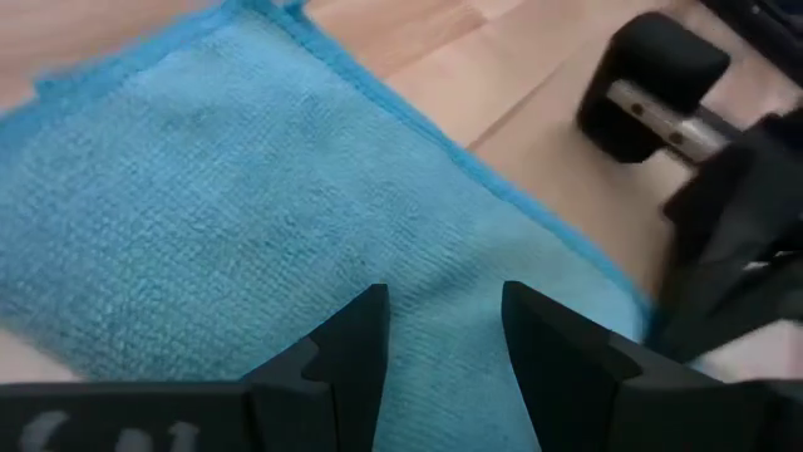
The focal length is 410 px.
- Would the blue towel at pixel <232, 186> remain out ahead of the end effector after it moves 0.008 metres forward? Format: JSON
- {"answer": true}
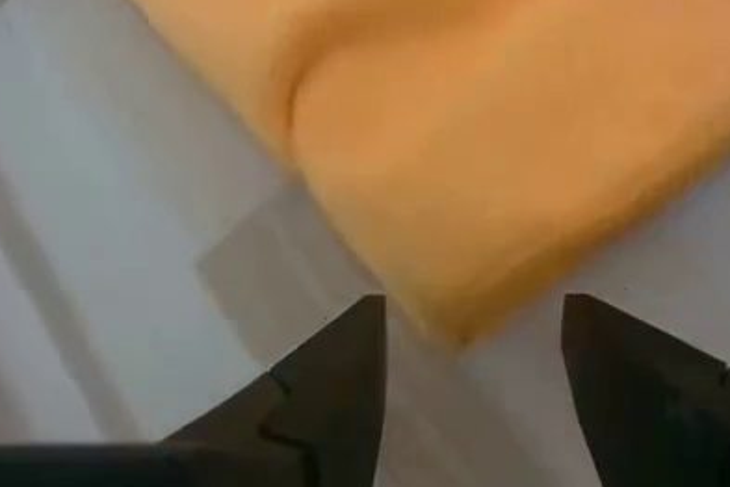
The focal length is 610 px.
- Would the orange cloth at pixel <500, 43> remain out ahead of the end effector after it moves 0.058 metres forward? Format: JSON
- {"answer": false}
